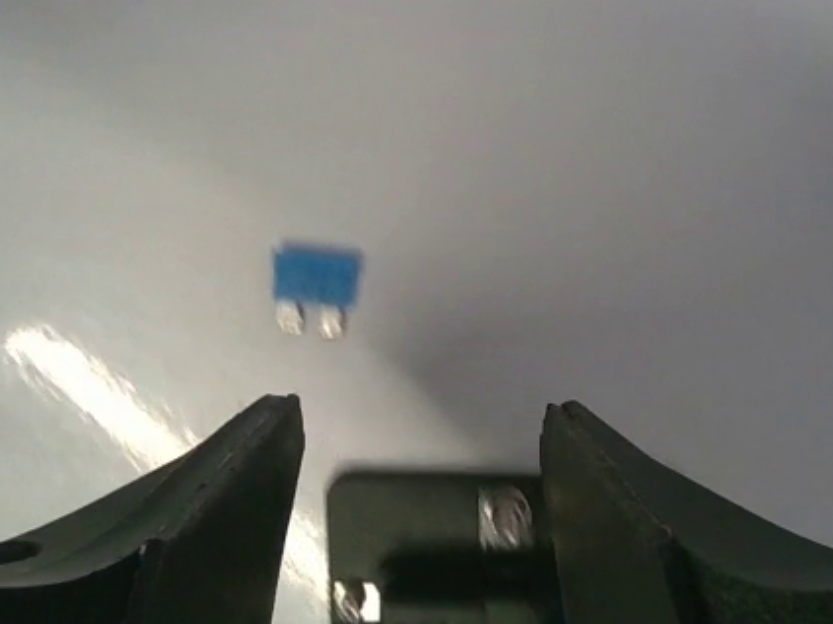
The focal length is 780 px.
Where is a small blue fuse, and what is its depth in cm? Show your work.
Pixel: (314, 276)
Opposite edges: (274, 286), (356, 296)
Span in the image = sqrt((356 - 274)**2 + (296 - 286)**2) = 83 px
True span ~ 2.0 cm
Distance from the camera = focal length * true span / span in the image = 780 * 2.0 / 83 = 18.8 cm
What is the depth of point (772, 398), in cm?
17.5
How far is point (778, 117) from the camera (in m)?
0.168
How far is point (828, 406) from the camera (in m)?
0.174
